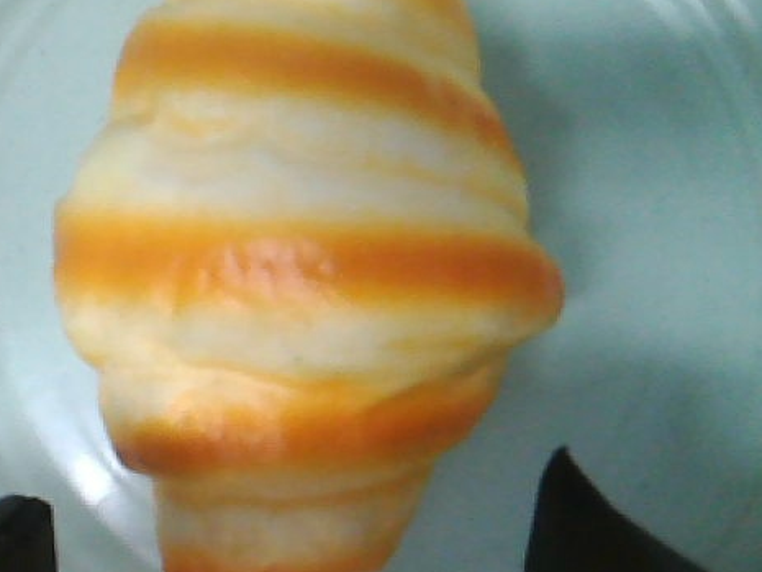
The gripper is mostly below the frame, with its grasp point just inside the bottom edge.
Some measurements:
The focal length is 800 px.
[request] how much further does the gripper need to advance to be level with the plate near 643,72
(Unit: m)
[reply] about 0.062 m
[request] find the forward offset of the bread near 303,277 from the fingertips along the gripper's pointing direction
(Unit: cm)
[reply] about 0.5 cm
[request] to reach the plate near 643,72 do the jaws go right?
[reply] yes
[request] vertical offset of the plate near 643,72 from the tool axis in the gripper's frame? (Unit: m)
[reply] up 0.062 m
